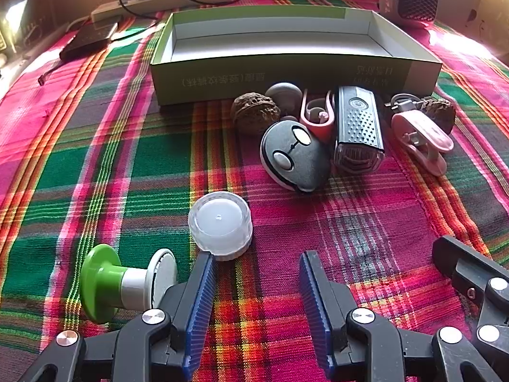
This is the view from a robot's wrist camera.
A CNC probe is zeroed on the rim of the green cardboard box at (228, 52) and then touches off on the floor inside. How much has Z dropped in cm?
3 centimeters.

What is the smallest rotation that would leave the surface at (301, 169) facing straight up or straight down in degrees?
24 deg.

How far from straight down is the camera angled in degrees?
40 deg.

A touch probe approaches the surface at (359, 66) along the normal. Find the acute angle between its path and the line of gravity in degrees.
89 deg.

